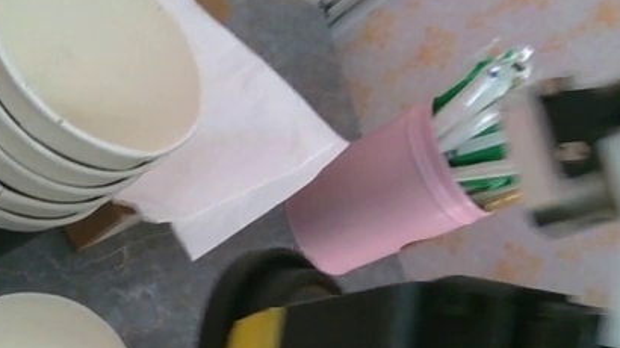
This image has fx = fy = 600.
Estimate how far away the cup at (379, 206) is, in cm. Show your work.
Real size ≈ 9.8 cm
Edges: (347, 147), (402, 247)
Size in pixels = √((402 - 347)² + (247 - 147)²) = 114 px
Distance = focal length · real size / size in pixels = 600 · 9.8 / 114 = 51.6 cm
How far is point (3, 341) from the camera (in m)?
0.254
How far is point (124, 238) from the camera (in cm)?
41.1
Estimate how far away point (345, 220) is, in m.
0.515
